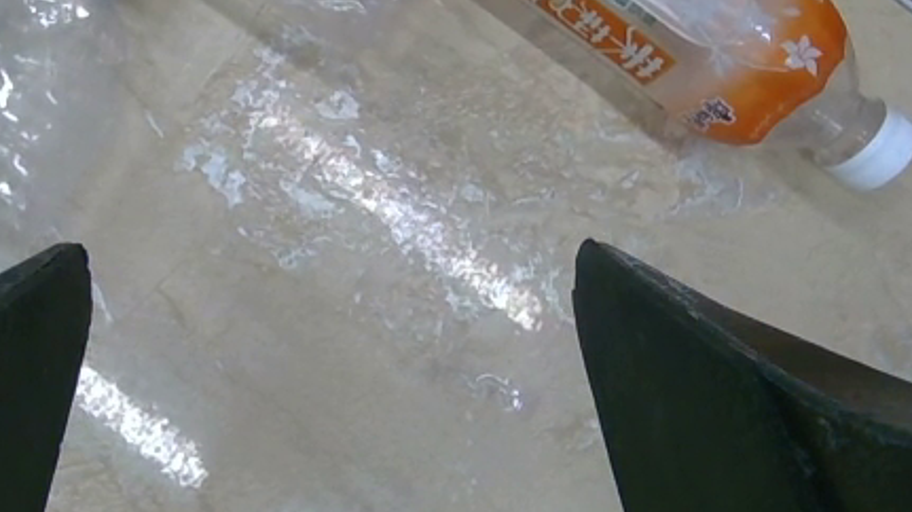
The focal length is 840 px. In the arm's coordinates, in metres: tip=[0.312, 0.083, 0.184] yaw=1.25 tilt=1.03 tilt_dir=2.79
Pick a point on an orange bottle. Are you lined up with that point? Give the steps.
Orange bottle: pixel (699, 20)
Spot straight below the gripper: (308, 275)
Error right in the picture ≈ 0.128 m
Error up in the picture ≈ 0.085 m
Picture right, in the arm's axes = (cos(yaw), sin(yaw)) = (cos(1.25), sin(1.25)) = (0.315, 0.949)
Picture up, in the arm's axes = (-sin(yaw), cos(yaw)) = (-0.949, 0.315)
Move = error right × picture right + error up × picture up = 0.128 × (0.315, 0.949) + 0.085 × (-0.949, 0.315) = (-0.040, 0.148) m
New position = tip + move = (0.312, 0.083) + (-0.040, 0.148) = (0.272, 0.231) m
Length of the move = √((-0.040)² + 0.148²) = 0.153 m
Lined up (within 0.02 m)? 0.153 ≥ 0.02, so no
